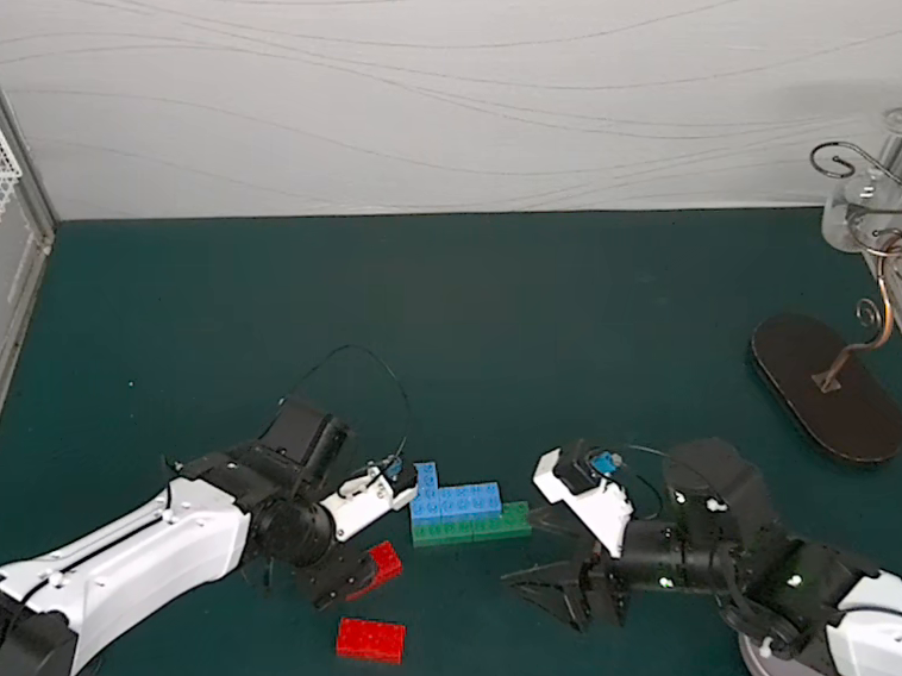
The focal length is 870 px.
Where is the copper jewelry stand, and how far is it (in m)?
(851, 395), 1.035 m
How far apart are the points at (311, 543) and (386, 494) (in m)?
0.088
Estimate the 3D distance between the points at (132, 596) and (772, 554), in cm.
45.3
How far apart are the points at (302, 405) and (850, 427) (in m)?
0.658
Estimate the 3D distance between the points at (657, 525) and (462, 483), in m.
0.279
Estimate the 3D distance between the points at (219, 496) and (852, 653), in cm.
44.0
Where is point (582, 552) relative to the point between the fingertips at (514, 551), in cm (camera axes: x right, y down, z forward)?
4.7, -2.0, -7.4
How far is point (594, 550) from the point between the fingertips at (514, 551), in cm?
9.7
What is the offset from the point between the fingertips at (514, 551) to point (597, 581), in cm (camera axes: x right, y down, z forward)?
5.7, -0.2, -8.9
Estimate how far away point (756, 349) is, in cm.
108.3
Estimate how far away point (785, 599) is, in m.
0.609
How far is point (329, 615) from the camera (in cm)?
79.3
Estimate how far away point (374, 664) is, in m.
0.853
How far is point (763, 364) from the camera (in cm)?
106.5
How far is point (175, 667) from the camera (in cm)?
84.6
